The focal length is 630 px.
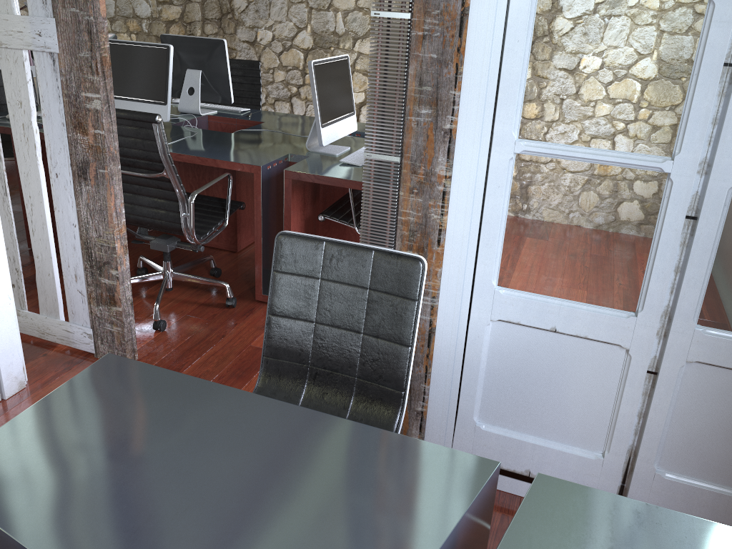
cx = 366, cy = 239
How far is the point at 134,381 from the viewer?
1.49 metres

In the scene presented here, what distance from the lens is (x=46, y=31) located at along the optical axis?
2.27 meters

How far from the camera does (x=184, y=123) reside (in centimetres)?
395

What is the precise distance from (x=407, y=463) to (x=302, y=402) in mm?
528

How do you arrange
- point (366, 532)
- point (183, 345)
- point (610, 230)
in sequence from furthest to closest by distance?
point (183, 345) → point (610, 230) → point (366, 532)

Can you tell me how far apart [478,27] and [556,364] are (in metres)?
1.02

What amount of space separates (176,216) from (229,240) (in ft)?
3.25

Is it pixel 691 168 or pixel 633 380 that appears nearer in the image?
pixel 691 168

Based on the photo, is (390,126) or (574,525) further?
(390,126)

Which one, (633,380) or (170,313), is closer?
(633,380)

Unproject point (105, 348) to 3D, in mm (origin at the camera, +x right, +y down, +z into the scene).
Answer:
(-1113, 467, 2704)

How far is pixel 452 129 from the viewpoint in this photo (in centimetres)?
178

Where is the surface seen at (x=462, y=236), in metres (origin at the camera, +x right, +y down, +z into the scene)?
(0.29, -0.01, 1.88)

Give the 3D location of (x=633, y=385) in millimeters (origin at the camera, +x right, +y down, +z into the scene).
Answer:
(781, 428, 1847)

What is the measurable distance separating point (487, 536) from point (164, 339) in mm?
1969

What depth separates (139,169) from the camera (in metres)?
2.84

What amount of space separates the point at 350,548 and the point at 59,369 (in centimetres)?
202

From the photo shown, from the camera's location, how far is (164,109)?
351 centimetres

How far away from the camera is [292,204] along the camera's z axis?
121 inches

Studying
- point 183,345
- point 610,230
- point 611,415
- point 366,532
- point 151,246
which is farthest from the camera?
point 151,246

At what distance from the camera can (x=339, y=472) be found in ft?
4.08

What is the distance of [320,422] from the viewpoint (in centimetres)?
138

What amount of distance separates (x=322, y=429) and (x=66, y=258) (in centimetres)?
173
